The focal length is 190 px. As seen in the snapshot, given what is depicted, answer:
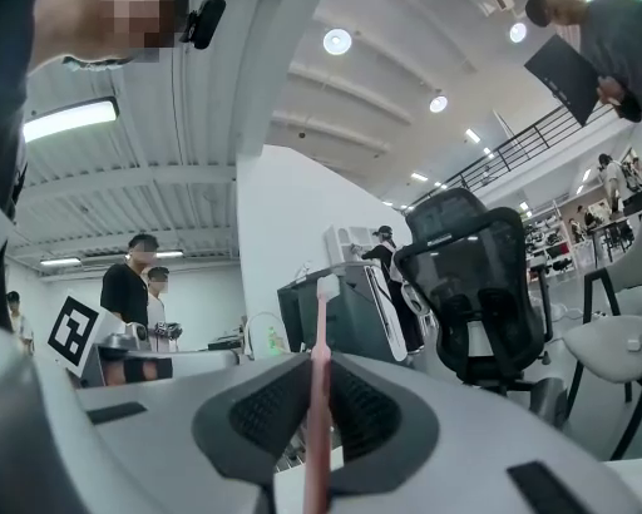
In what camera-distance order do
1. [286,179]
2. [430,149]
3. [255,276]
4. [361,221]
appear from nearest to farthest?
[255,276], [286,179], [361,221], [430,149]

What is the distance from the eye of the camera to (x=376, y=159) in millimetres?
6813

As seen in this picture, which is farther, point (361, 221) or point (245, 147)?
point (361, 221)

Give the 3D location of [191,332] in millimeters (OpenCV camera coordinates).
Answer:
(-2799, 1616, 3459)

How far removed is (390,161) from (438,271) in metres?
7.24

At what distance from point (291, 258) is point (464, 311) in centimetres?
192.0

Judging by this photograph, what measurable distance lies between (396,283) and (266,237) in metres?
1.51

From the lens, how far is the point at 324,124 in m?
5.10

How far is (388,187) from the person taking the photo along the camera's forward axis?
7.25m

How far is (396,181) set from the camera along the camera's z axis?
691.6 cm

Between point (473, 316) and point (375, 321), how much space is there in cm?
67.8

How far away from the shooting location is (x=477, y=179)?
4434 millimetres

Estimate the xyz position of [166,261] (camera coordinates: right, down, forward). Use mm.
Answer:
(-3584, 84, 3698)

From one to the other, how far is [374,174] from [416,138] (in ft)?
7.00

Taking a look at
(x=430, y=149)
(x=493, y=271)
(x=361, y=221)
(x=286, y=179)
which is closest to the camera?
(x=493, y=271)

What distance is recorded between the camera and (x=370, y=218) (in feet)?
11.15

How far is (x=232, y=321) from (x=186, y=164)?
3.26 meters

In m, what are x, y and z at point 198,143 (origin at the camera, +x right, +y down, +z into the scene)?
(-1.285, -1.197, 1.633)

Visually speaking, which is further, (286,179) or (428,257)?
(286,179)

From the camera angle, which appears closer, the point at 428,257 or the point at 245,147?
the point at 428,257

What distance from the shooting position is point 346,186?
3.47 meters

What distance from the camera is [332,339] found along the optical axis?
1159mm

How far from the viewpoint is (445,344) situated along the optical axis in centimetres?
74.8
